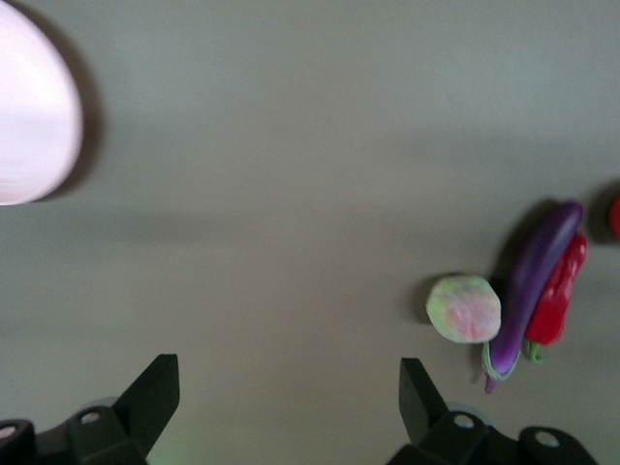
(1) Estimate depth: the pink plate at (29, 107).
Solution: 371 mm
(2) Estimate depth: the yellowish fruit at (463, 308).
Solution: 401 mm
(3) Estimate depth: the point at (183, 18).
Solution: 354 mm
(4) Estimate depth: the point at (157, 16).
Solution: 353 mm
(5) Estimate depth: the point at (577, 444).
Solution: 95 mm
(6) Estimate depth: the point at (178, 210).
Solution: 414 mm
